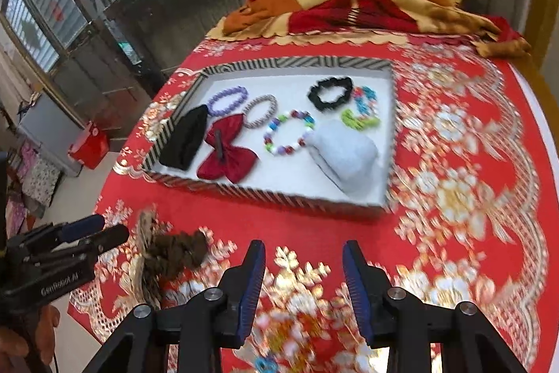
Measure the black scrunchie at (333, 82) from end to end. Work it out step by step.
Real size: about 6.3 cm
Endpoints: (309, 99), (353, 88)
Size in pixels = sqrt((353 - 309)^2 + (99 - 88)^2) = 45 px
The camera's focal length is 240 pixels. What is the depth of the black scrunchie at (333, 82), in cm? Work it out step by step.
Distance from the camera = focal length * real size / size in pixels = 240 * 6.3 / 45 = 33.6 cm
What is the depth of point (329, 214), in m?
0.253
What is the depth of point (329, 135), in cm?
24.9
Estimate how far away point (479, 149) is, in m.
0.247
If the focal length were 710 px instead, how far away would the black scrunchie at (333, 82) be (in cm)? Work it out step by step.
Distance from the camera = focal length * real size / size in pixels = 710 * 6.3 / 45 = 99.4 cm
